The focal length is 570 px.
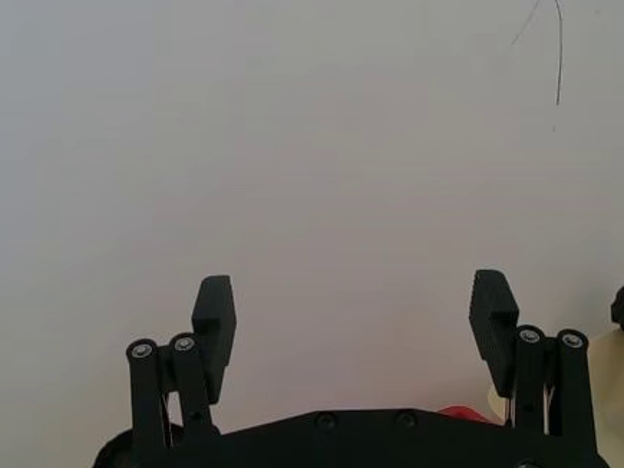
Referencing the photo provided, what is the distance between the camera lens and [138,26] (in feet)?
1.13

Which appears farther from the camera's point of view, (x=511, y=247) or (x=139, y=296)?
(x=511, y=247)

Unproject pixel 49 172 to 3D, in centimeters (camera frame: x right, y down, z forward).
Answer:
(-15.9, -3.7, 34.6)

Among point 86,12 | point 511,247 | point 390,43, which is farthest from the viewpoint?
point 511,247

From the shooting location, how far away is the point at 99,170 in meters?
0.36

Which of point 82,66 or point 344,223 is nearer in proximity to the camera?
point 82,66

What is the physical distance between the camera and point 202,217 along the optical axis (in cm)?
39.1

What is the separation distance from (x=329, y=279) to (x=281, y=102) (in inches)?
5.60

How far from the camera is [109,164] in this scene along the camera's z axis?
358mm

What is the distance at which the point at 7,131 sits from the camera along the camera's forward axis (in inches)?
13.08

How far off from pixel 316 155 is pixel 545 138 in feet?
0.73

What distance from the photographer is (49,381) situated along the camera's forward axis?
0.36 meters

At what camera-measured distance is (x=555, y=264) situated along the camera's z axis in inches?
21.37

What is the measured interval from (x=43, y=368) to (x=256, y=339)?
142 mm

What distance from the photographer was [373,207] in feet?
1.48

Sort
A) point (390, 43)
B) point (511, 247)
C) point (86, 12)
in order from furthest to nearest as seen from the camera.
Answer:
point (511, 247), point (390, 43), point (86, 12)

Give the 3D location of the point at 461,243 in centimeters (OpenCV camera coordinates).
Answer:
(13.3, 0.8, 49.7)

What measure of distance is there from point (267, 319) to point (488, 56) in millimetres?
274

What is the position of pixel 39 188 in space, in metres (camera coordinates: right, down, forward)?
(-0.164, -0.027, 0.346)

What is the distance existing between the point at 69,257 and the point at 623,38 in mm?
504

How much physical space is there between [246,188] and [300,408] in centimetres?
18.3

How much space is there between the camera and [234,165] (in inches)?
15.36

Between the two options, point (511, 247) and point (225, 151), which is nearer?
point (225, 151)
